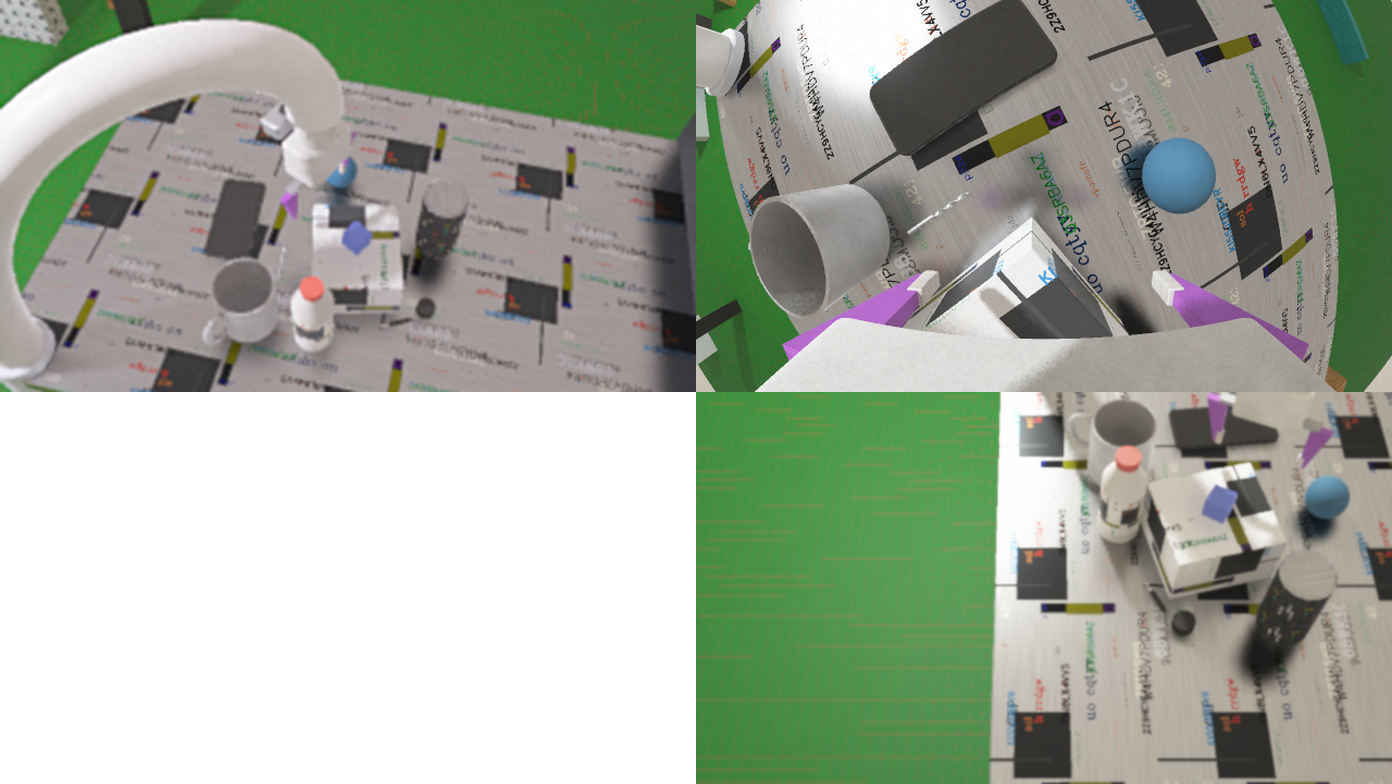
* **foreground pick, the spot at (x=788, y=140) vs the box @ (x=1019, y=295):** the box @ (x=1019, y=295)
* **the phone @ (x=960, y=73) distance to camera:** 20.7 centimeters
* **farther item, the spot at (x=1354, y=191) vs the ball @ (x=1179, y=175):** the spot at (x=1354, y=191)
* **the phone @ (x=960, y=73) / the ball @ (x=1179, y=175) distance:** 17.5 centimeters
* **the mug @ (x=795, y=252) distance to camera:** 18.6 centimeters
* **the spot at (x=1014, y=227) depth value:** 23.2 centimeters
* **dist the mug @ (x=795, y=252) to the box @ (x=1019, y=295):** 20.4 centimeters
* **lens-to-spot at (x=1082, y=21) distance:** 21.3 centimeters
